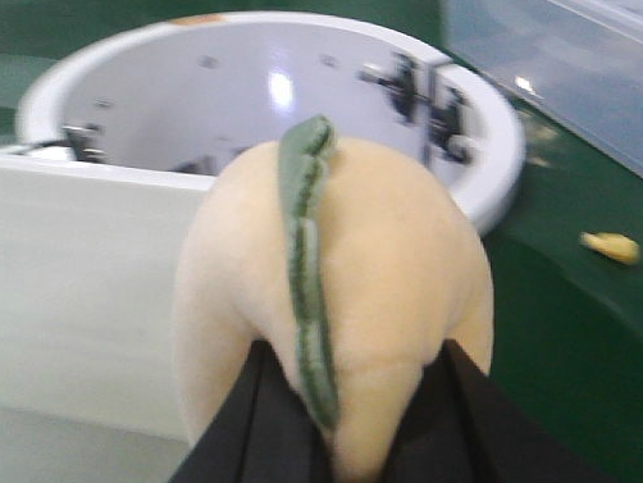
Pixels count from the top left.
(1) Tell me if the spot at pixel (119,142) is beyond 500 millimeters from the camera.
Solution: Yes.
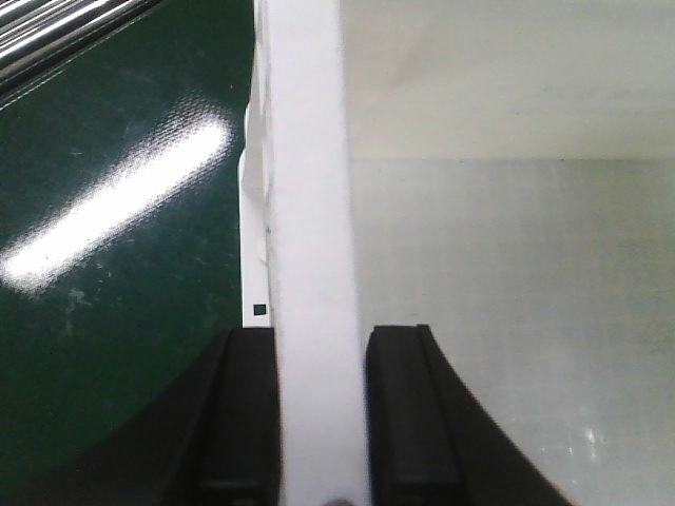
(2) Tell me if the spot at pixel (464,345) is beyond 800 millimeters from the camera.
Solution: No.
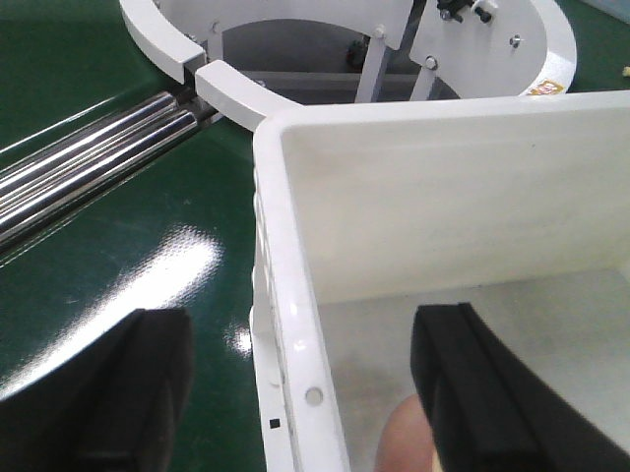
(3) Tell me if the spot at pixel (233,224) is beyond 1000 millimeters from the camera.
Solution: No.
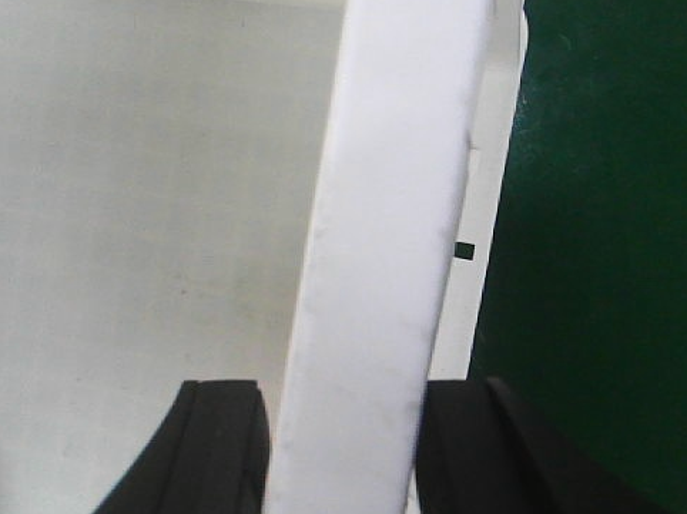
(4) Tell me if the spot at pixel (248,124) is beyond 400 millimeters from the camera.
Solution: No.
